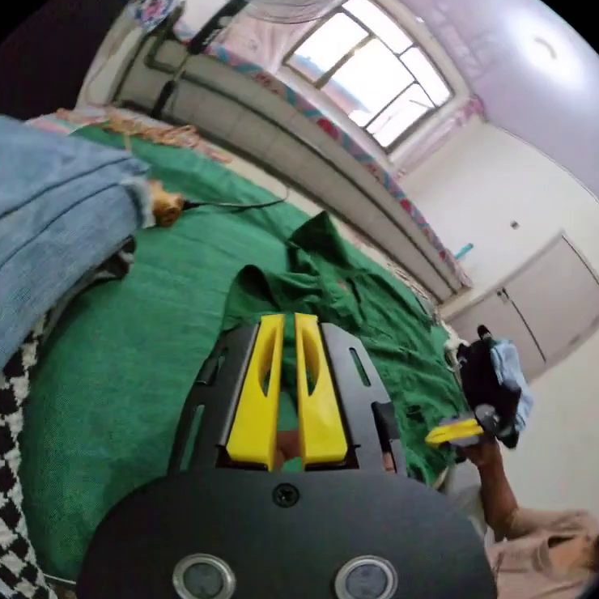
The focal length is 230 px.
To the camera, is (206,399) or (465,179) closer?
(206,399)

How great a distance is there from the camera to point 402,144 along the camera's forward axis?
2942 mm

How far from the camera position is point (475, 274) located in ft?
7.399

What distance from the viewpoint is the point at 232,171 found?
0.540 meters

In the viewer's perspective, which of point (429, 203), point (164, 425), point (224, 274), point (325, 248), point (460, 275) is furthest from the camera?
point (429, 203)

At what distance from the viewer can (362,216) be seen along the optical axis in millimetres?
1485

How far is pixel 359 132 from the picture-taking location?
2.767m

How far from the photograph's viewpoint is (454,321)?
2314 mm

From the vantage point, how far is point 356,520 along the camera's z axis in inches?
1.41

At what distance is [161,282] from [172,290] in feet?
0.055

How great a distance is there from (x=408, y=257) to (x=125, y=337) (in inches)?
81.01

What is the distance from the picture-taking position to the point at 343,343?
100 millimetres

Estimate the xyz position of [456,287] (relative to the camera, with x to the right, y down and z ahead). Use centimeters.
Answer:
(185.6, -17.7, 233.8)

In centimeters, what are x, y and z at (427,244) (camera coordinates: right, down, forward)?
(109.9, -48.8, 176.2)

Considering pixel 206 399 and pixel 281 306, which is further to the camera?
pixel 281 306

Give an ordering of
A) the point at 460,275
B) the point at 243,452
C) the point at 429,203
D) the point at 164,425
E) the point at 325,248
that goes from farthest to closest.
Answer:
the point at 429,203 → the point at 460,275 → the point at 325,248 → the point at 164,425 → the point at 243,452

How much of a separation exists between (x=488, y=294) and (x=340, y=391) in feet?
9.534

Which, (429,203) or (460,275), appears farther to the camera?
(429,203)

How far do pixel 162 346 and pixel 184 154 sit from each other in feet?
1.570

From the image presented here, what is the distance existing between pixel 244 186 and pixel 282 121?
30.78 inches

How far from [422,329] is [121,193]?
0.888m

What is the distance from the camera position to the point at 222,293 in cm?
28.8

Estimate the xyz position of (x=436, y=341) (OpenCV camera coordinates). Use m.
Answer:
(0.612, 0.172, 0.895)
